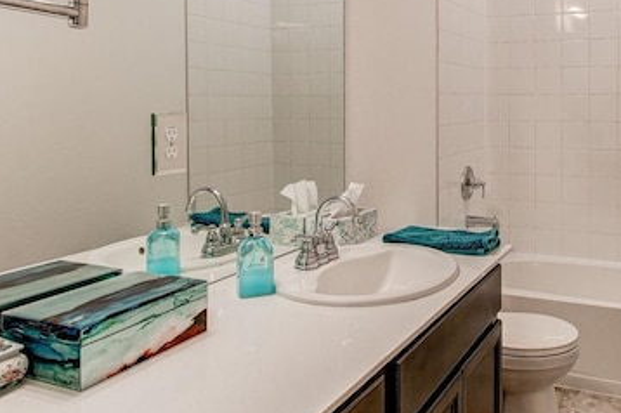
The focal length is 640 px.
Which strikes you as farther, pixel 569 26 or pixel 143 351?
pixel 569 26

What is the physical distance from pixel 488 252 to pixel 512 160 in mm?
1816

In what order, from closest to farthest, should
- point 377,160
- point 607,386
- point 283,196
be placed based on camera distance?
point 283,196 → point 377,160 → point 607,386

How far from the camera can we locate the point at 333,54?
6.83 ft

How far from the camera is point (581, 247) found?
3.49 metres

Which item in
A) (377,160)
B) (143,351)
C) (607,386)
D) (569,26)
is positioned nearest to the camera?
(143,351)

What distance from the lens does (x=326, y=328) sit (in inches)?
52.8

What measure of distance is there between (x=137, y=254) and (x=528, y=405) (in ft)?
5.17

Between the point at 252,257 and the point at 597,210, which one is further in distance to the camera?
the point at 597,210

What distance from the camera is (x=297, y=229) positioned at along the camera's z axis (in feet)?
6.43

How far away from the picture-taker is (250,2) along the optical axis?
1780 mm

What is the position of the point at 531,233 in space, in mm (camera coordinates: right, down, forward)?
(1273, 157, 3620)

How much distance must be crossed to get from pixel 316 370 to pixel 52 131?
2.19 ft

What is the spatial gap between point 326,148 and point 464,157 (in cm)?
139

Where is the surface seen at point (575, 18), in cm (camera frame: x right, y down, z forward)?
(145, -103, 333)

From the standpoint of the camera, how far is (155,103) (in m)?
1.51

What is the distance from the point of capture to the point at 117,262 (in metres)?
1.46

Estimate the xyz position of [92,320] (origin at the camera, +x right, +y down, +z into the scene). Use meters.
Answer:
(-0.34, 0.17, 1.08)

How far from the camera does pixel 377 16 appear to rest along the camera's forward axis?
2336 millimetres

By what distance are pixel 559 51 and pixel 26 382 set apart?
124 inches

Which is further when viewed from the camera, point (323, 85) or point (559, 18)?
point (559, 18)

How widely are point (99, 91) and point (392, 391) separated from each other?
85 cm

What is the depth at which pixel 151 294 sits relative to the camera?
1210 millimetres
